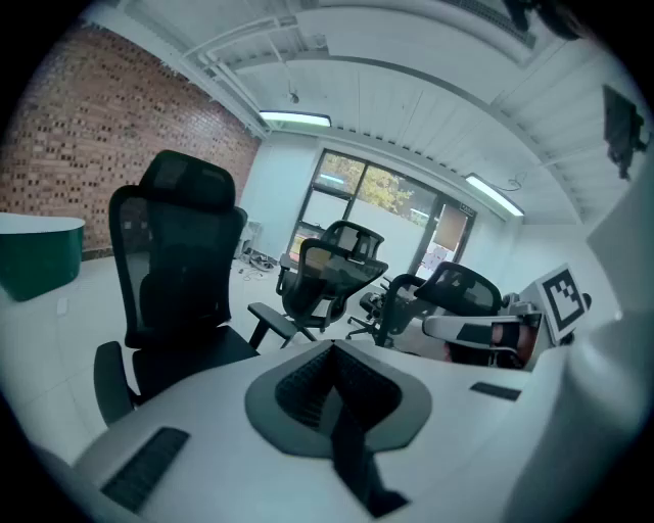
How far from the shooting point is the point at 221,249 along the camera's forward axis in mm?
550

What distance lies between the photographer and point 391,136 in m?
2.028

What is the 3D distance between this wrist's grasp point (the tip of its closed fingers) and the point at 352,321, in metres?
2.029

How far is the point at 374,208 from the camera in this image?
2.835 m

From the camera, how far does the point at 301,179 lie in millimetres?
2696

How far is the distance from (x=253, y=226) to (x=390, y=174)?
2.801 meters

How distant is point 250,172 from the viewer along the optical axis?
2.786 metres

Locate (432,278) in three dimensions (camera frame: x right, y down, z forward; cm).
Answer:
(35.2, 4.9, 48.3)

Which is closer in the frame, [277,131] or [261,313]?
[261,313]

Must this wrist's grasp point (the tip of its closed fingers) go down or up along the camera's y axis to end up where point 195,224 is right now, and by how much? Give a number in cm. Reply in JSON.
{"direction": "up", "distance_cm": 19.2}

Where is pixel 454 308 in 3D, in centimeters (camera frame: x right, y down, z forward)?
(44.7, 16.3, 46.7)

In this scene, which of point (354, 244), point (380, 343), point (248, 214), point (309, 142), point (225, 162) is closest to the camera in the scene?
point (380, 343)

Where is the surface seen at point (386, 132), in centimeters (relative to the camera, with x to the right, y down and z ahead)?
(89.3, -211.5, 197.1)

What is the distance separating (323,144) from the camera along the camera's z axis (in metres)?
2.616

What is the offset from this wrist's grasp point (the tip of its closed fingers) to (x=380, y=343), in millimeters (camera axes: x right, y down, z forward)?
(191, 266, 459)

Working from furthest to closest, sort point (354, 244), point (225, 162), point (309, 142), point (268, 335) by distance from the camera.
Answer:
point (309, 142), point (225, 162), point (268, 335), point (354, 244)

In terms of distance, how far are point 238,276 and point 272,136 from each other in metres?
2.914

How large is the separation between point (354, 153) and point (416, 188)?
54.30 inches

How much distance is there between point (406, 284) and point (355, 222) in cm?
254.4

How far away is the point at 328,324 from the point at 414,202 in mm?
2807

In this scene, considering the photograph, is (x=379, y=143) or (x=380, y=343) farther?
(x=379, y=143)

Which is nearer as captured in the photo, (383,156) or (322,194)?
(383,156)

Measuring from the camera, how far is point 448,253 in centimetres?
270.6

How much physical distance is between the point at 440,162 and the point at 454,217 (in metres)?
1.101

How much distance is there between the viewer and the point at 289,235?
2915 mm

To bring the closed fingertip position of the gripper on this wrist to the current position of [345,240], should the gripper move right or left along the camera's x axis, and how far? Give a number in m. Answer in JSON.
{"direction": "right", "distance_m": 0.065}

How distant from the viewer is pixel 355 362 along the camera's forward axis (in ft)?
0.270
